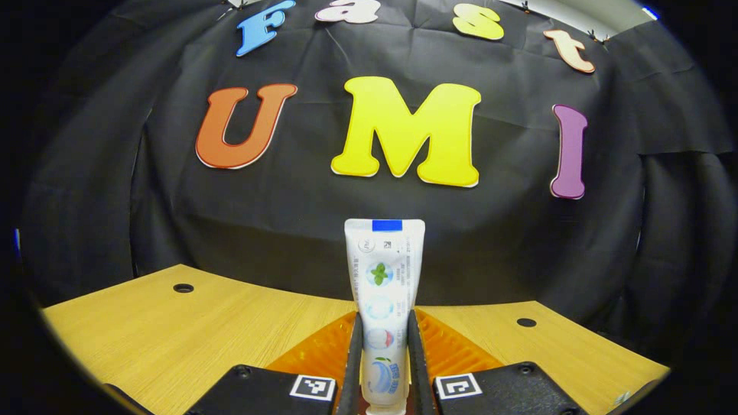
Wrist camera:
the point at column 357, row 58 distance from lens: 54.7 centimeters
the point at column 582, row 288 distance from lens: 52.1 centimeters
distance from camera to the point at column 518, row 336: 36.5 centimeters
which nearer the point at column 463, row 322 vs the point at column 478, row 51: The point at column 463, row 322
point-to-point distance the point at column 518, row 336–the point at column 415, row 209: 39.4 centimeters
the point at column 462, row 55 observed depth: 52.5 centimeters
